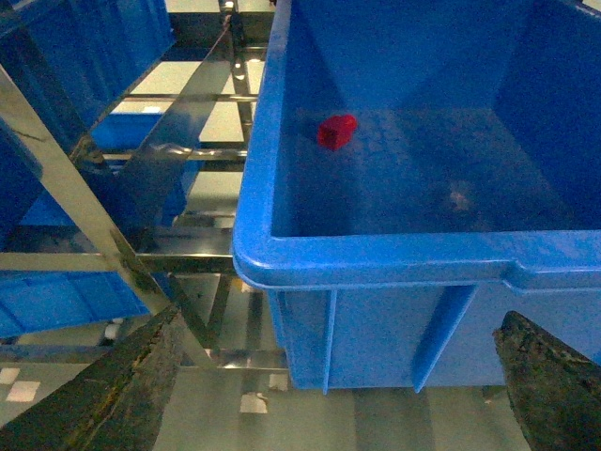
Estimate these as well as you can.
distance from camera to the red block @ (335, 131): 52 centimeters
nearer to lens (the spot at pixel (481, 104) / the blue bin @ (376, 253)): the blue bin @ (376, 253)
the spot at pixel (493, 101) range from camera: 60 centimeters
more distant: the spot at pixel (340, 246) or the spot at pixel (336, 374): the spot at pixel (336, 374)
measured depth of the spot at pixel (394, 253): 16 centimeters
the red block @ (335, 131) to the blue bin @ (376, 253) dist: 39 centimeters
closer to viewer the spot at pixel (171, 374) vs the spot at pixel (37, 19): the spot at pixel (171, 374)
